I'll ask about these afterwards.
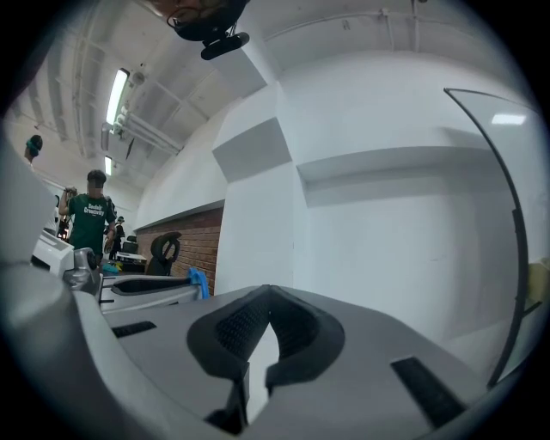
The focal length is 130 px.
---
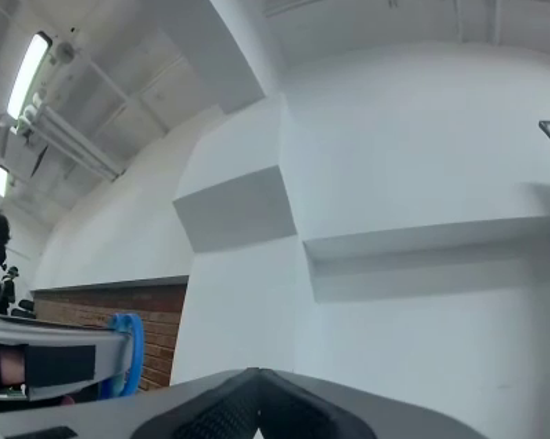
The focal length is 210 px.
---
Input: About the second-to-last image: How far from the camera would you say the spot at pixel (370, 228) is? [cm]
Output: about 47 centimeters
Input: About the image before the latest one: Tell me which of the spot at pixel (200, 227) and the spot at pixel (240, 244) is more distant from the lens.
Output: the spot at pixel (200, 227)
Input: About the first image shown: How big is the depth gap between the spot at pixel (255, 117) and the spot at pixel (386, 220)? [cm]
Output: about 7 centimeters
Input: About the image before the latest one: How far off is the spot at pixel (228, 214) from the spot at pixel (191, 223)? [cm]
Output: about 81 centimeters
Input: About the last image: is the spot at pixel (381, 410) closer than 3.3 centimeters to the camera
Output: no
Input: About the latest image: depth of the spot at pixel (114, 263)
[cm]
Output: about 110 centimeters
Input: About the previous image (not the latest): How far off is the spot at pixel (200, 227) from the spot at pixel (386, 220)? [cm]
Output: about 131 centimeters
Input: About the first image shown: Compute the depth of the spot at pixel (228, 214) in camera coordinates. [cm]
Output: about 65 centimeters
